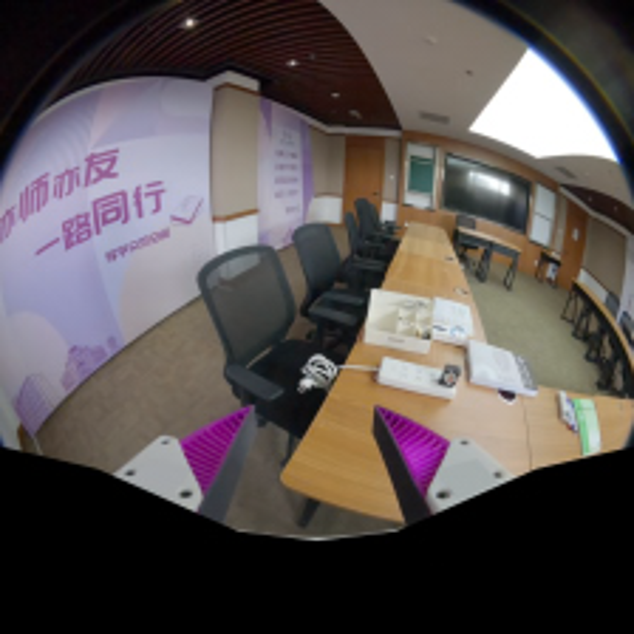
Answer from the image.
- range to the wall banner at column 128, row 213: 1.40 meters
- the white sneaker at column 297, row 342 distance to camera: can't see any white sneaker
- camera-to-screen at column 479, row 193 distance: 4.09 meters
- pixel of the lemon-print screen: not in frame
